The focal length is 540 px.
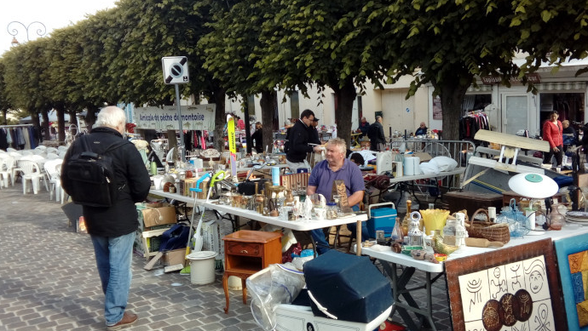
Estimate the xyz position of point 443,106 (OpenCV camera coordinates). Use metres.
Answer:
(2.67, -1.05, 9.69)

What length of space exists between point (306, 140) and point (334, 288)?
610cm

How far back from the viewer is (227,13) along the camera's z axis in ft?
43.8

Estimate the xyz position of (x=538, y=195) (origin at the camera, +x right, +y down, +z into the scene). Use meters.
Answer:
(2.07, 0.25, 4.58)

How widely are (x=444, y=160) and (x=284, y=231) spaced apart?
4000mm

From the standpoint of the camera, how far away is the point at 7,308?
19.1ft

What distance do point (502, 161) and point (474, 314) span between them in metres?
4.44

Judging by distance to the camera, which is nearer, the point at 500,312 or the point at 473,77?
the point at 500,312

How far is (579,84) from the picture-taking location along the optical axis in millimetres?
16798

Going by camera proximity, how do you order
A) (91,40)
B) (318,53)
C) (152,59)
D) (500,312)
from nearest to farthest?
(500,312) < (318,53) < (152,59) < (91,40)

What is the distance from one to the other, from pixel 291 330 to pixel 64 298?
3529 millimetres

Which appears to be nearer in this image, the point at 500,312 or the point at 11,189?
the point at 500,312

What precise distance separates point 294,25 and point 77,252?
5.82 metres

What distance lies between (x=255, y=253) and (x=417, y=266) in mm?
1794

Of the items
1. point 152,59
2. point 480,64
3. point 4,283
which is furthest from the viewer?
point 152,59

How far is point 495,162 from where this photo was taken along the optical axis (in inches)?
286

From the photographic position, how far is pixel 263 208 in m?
5.84

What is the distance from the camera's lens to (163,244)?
726 cm

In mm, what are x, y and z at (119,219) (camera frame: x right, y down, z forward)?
(-1516, 475, 4767)

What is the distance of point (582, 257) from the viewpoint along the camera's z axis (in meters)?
4.25

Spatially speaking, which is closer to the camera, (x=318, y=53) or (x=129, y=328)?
(x=129, y=328)

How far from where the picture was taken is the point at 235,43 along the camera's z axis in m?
12.8

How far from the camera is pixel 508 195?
5291mm
